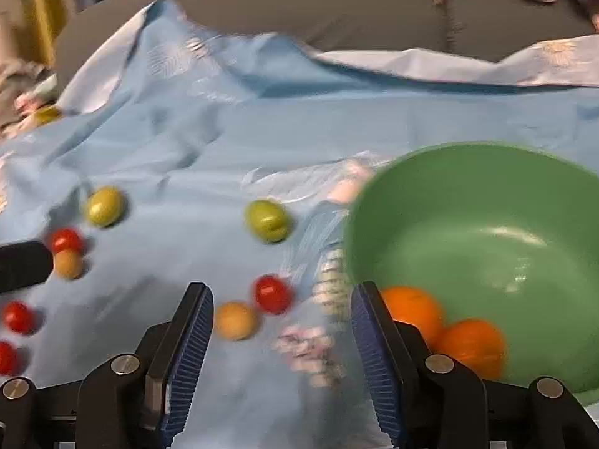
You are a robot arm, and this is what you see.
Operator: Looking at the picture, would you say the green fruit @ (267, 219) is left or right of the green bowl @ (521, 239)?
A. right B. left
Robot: B. left
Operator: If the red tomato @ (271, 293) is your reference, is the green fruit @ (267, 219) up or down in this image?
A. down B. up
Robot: B. up
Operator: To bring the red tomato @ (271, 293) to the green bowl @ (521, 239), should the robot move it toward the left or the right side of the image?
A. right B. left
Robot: A. right
